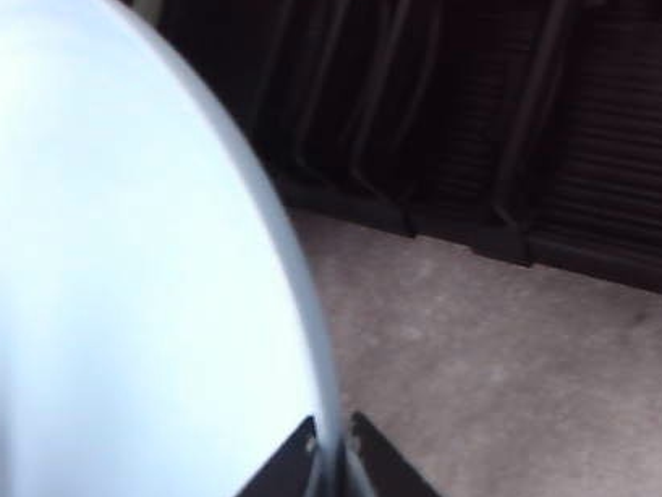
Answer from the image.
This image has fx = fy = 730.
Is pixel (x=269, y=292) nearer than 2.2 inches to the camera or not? no
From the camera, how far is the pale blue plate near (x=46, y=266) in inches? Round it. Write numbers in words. eight inches
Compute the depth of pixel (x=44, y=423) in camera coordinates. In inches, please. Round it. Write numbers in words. eight inches
